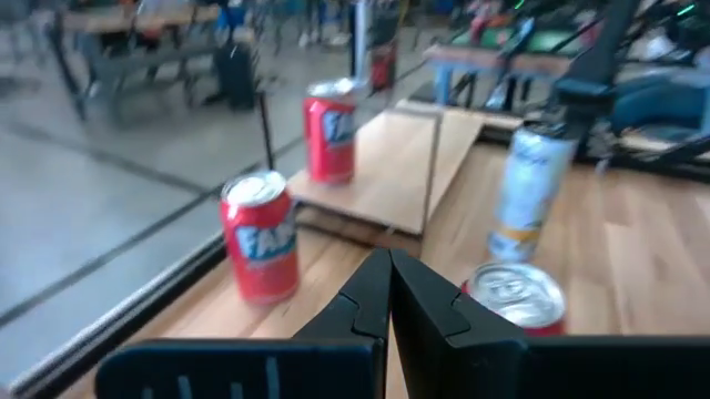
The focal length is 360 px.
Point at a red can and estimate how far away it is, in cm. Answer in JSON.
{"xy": [257, 215], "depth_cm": 30.0}
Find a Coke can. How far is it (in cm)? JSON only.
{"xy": [511, 287], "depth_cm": 21.7}
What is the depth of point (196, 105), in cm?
373.1
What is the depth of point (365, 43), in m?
4.443
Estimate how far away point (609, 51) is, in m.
0.569
